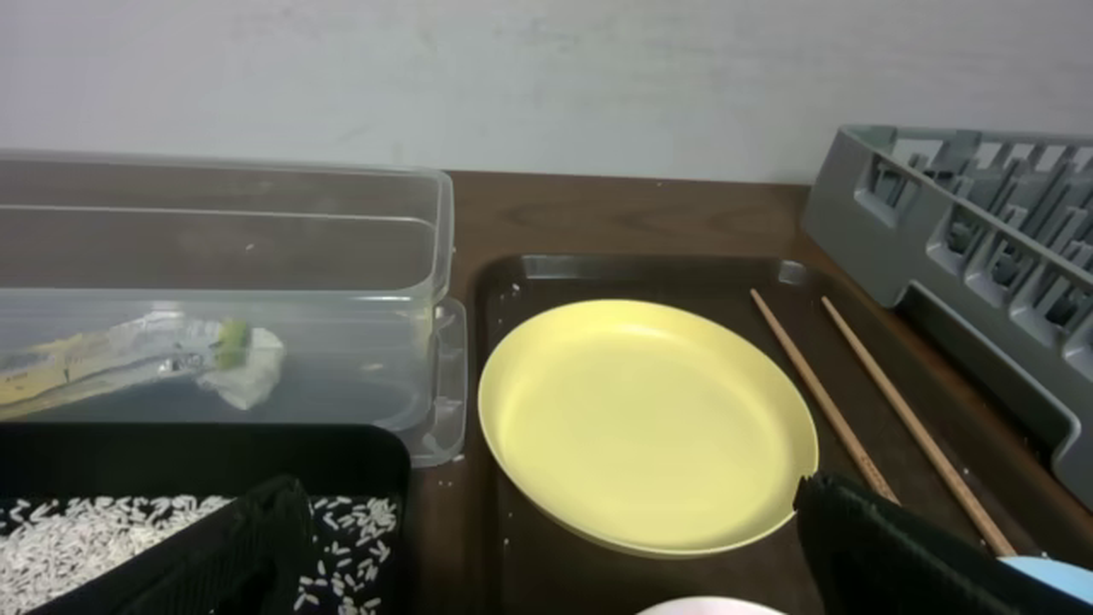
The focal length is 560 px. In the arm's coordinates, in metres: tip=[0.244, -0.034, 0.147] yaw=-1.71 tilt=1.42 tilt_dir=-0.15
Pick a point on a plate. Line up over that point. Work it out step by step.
Plate: at (646, 424)
Where the gripper would land: below the image
Gap right in the image: about 0.072 m
Gap up in the image: about 0.164 m
Image right, in the arm's axes = (cos(yaw), sin(yaw)) = (cos(-1.71), sin(-1.71)) = (-0.139, -0.990)
Image up, in the arm's axes = (-sin(yaw), cos(yaw)) = (0.990, -0.139)
Move = gap right * image right + gap up * image up = 0.072 * (-0.139, -0.990) + 0.164 * (0.990, -0.139) = (0.152, -0.094) m
New position = tip + move = (0.244, -0.034) + (0.152, -0.094) = (0.396, -0.128) m
Distance to move = sqrt(0.152^2 + (-0.094)^2) = 0.179 m
Already lined up (within 0.02 m)? 0.179 >= 0.02, so no
